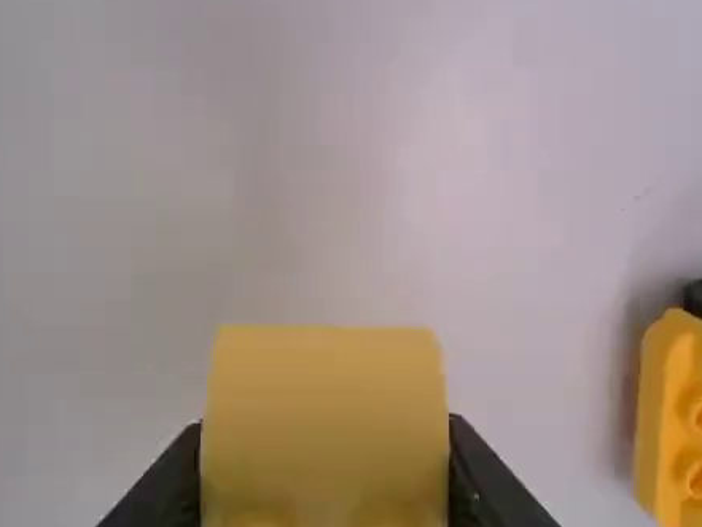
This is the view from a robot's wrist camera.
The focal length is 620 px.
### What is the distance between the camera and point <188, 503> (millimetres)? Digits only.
73

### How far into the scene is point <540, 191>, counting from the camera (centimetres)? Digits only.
14.3

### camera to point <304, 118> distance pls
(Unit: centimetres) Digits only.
12.9

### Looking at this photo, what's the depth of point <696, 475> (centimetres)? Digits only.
14.7

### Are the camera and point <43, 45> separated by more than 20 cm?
no

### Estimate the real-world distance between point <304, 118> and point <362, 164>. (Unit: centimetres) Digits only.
1.6

